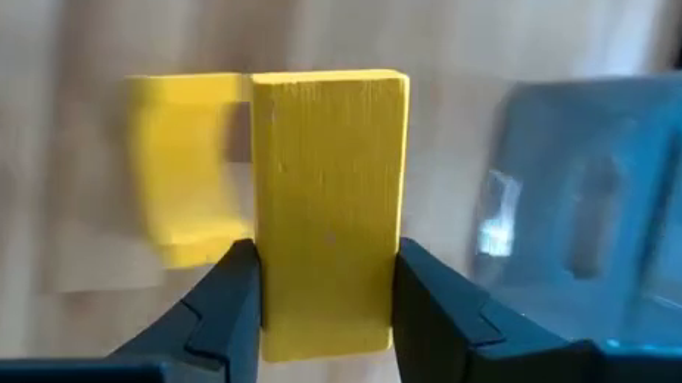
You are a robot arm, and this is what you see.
[request] Guess the length of the yellow block at [329, 114]. Tell me briefly.
[reply] Estimated 58 millimetres.
[request] Please work out how wide the yellow block at [329, 114] is. Tell me briefly.
[reply] Close to 28 millimetres.
[request] depth from camera for the yellow block at [329, 114]
Tell me briefly.
[reply] Looks like 89 millimetres.
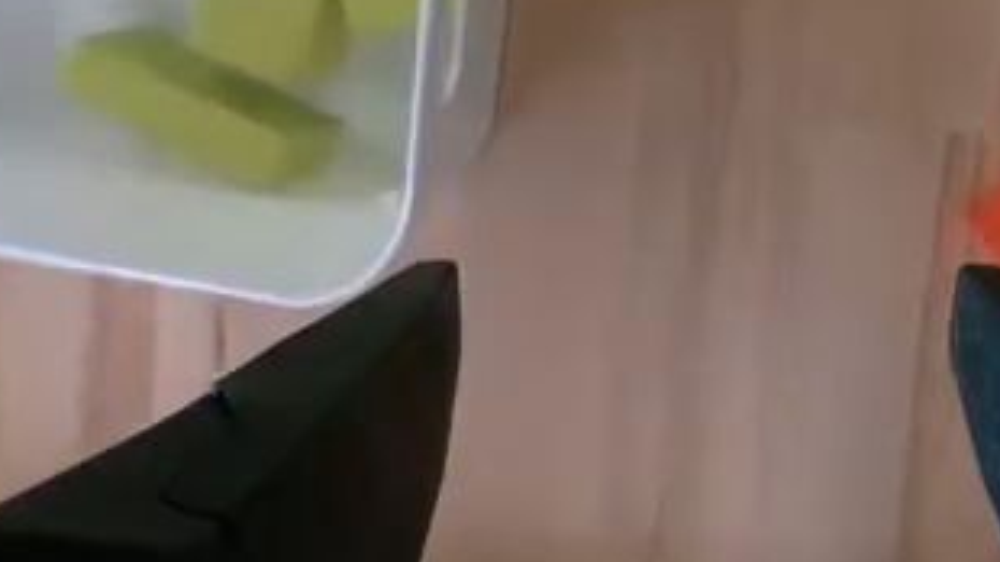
[request] Guess the length of the light green block at [211, 114]. Tell me briefly.
[reply] Estimated 64 millimetres.
[request] Please work out how wide the light green block at [211, 114] is. Tell me briefly.
[reply] Close to 23 millimetres.
[request] depth from camera for the light green block at [211, 114]
Tell me briefly.
[reply] Looks like 247 millimetres.
